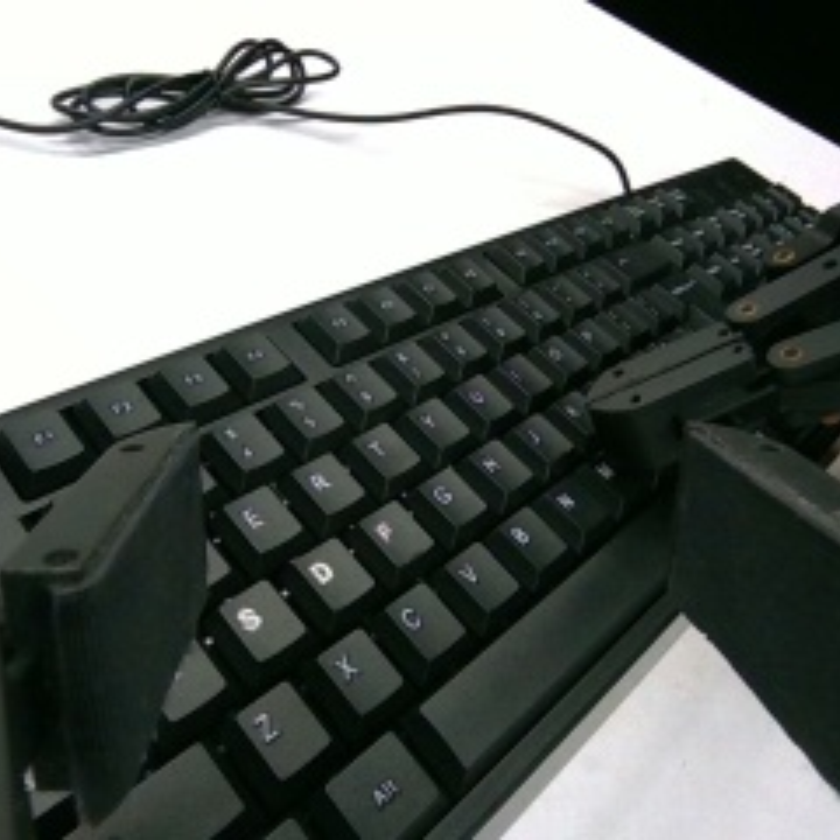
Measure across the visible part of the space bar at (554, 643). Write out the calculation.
Real span ≈ 1.6 cm
Edge pixels: (528, 617), (582, 671)
Span in the image = sqrt((582 - 528)^2 + (671 - 617)^2) = 76 px
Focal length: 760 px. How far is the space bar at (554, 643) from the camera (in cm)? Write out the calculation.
Depth = focal length * real span / span in the image = 760 * 1.6 / 76 = 16.0 cm
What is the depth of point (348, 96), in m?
0.367
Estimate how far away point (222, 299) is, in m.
0.242
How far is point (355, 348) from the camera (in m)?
0.210
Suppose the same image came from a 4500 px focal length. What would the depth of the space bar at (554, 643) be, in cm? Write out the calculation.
Depth = focal length * real span / span in the image = 4500 * 1.6 / 76 = 94.7 cm
